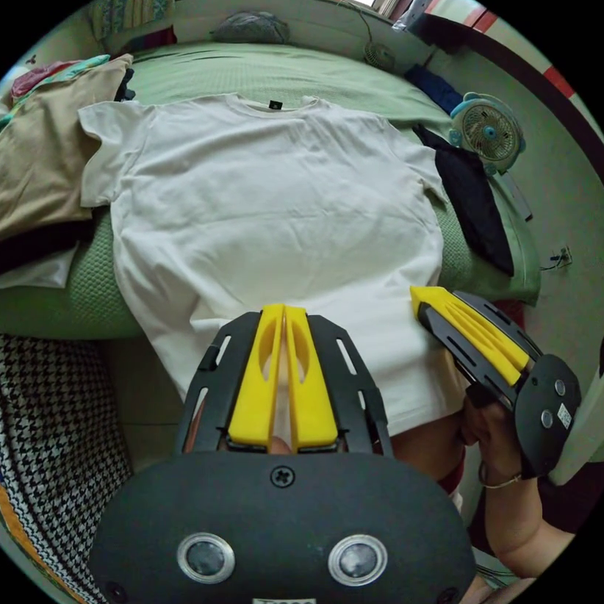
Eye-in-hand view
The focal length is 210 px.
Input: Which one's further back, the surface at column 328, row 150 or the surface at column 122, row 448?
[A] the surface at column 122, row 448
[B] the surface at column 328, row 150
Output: [A]
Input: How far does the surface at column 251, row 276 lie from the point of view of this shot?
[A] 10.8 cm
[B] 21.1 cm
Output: [B]
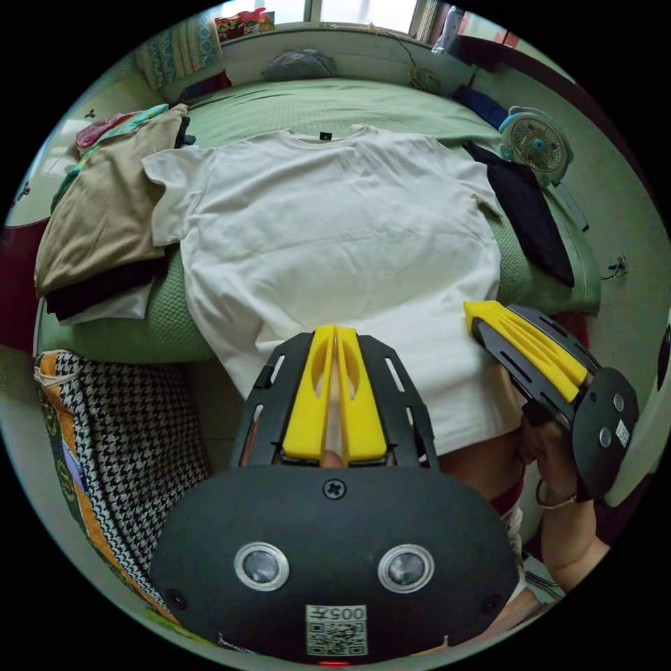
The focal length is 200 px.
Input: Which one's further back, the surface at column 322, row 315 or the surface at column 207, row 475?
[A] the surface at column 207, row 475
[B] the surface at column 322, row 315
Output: [A]
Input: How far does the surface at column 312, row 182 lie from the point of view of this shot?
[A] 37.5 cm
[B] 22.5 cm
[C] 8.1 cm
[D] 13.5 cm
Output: [B]
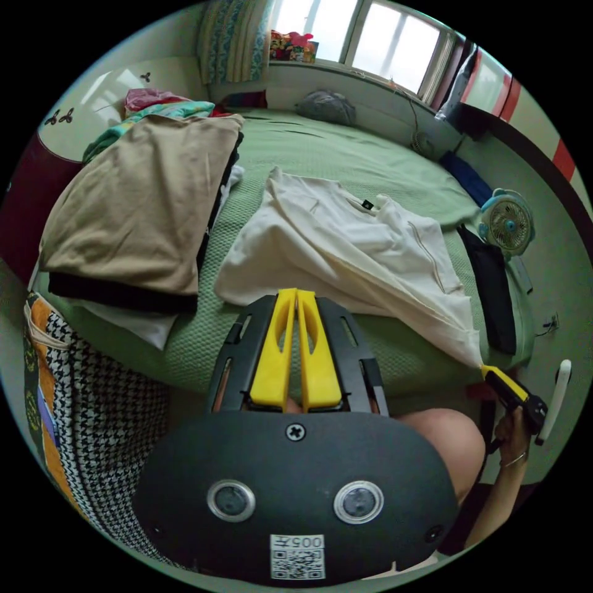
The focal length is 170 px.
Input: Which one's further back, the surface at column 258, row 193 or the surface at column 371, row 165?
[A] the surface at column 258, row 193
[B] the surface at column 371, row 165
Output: [B]
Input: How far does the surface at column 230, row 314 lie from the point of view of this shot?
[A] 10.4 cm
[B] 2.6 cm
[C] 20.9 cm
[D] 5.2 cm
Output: [C]
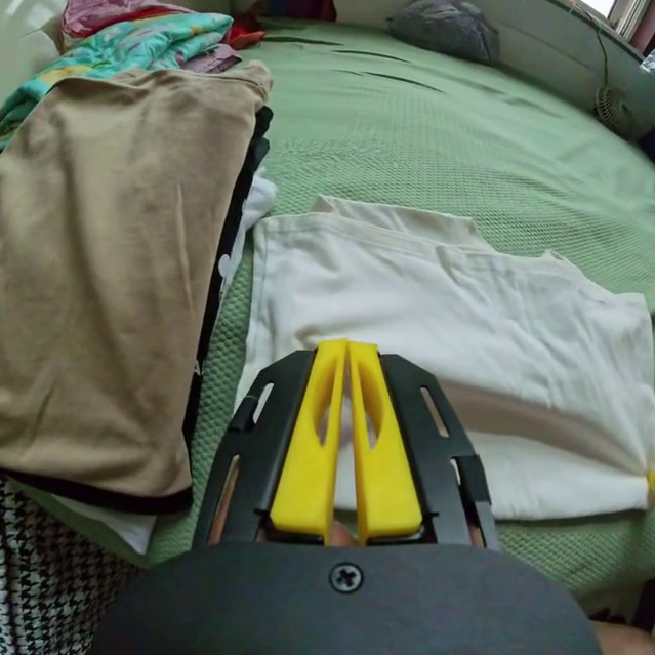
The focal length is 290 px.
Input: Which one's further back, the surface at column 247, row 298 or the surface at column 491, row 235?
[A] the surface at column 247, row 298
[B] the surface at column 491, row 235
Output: [B]
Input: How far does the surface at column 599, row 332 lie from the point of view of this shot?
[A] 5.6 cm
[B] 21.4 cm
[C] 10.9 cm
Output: [B]
